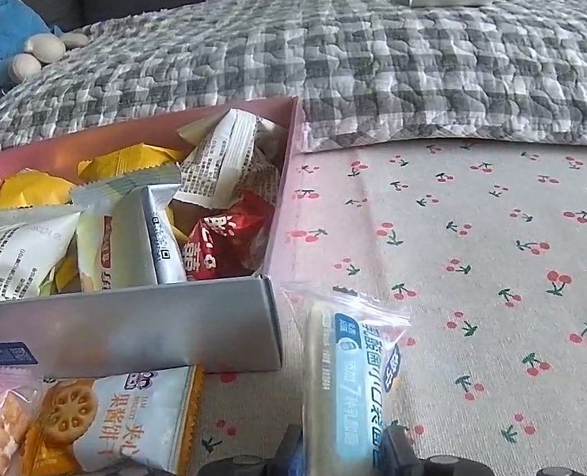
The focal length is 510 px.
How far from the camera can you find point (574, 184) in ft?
0.95

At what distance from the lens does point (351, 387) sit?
0.13 meters

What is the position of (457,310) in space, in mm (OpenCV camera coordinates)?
(69, 30, 210)

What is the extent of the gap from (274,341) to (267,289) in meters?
0.03

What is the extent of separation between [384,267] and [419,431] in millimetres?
94

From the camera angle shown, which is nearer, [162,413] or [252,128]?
[162,413]

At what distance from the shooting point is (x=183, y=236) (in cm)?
22.0

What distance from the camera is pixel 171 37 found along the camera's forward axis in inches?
21.00

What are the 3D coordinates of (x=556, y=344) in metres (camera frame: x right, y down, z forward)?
(0.106, 0.041, 0.186)

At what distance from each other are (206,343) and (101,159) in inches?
5.99

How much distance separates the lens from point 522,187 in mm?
290

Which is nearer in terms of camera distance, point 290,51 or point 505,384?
point 505,384

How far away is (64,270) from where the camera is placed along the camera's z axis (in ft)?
0.76

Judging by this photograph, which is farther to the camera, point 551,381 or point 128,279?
point 128,279

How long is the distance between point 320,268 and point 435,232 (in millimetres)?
64

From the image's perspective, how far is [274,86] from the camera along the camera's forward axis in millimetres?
361

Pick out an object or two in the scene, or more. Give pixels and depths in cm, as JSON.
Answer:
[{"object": "lotus-biscuit pack", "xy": [118, 418], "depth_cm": 16.7}, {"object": "long blue-and-white bread packet", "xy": [348, 402], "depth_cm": 13.0}]

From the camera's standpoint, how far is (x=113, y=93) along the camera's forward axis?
0.40 metres
